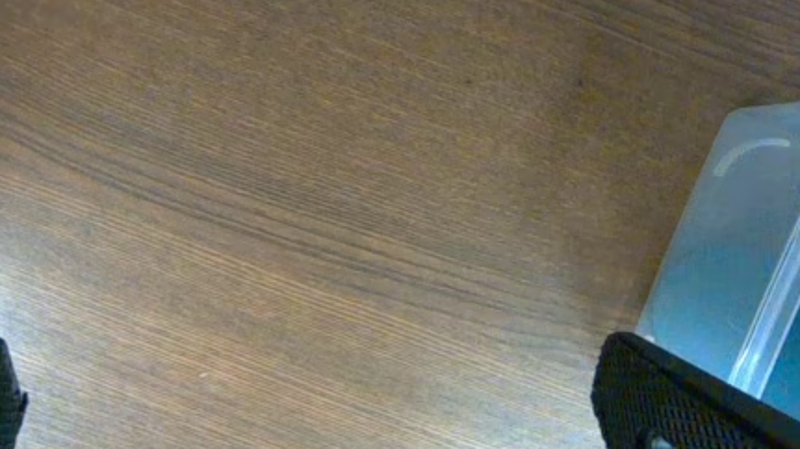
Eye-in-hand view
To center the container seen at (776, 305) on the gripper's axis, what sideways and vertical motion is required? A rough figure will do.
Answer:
The gripper should go 0.16 m right and 0.06 m down.
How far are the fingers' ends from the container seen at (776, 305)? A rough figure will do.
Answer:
0.19 m in a straight line.
